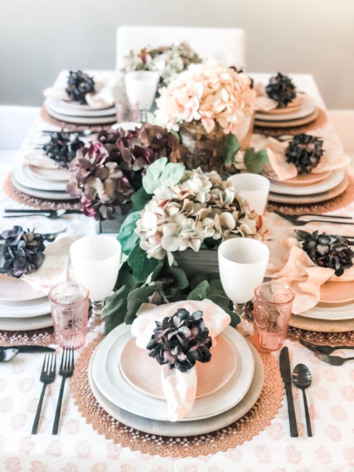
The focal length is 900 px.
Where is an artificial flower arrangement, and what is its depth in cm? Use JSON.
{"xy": [174, 233], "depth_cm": 178.8}
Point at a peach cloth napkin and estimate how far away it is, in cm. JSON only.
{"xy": [174, 377], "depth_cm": 158.0}
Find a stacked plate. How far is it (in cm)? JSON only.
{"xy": [145, 392], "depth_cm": 159.7}
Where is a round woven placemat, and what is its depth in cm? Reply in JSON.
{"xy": [177, 444], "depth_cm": 155.0}
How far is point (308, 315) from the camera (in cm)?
183.9
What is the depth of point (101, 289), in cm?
180.0
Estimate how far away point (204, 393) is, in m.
1.596
